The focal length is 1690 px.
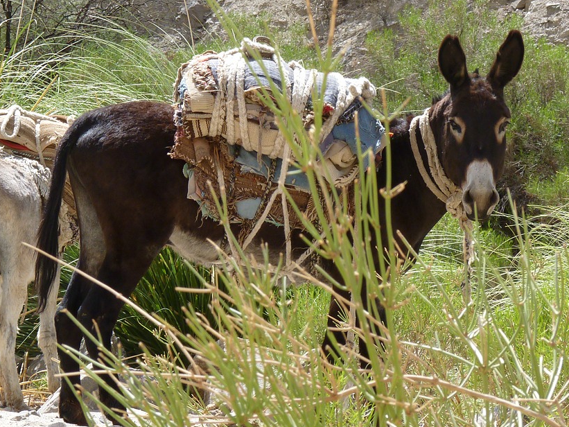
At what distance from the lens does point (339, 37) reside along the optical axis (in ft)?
69.0

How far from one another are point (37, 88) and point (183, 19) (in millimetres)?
11050

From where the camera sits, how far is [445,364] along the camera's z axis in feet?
15.0

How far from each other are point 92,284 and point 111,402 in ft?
1.82

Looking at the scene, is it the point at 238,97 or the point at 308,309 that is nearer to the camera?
the point at 308,309

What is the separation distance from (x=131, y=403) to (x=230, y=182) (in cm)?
455

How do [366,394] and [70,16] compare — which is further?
[70,16]

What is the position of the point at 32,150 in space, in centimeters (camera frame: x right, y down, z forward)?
(-135, -34, 901)

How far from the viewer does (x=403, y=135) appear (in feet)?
25.6

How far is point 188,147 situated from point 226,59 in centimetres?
43

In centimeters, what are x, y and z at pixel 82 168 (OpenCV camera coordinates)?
(-93, -21, 778)

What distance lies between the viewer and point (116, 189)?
758cm

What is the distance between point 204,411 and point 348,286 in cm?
244

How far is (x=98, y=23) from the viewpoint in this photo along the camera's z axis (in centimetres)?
1990

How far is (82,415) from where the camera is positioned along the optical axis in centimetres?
745

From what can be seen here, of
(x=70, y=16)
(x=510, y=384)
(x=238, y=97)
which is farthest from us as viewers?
(x=70, y=16)

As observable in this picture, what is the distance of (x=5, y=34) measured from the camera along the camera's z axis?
17.6 metres

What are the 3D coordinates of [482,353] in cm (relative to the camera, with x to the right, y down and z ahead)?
(33, 23, 282)

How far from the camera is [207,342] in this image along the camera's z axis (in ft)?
8.40

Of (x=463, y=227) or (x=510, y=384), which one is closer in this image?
(x=510, y=384)

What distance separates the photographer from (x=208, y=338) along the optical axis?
7.98 feet

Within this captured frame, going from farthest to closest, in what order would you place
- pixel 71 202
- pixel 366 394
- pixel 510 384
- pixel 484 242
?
1. pixel 484 242
2. pixel 71 202
3. pixel 510 384
4. pixel 366 394

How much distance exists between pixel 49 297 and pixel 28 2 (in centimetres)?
1194
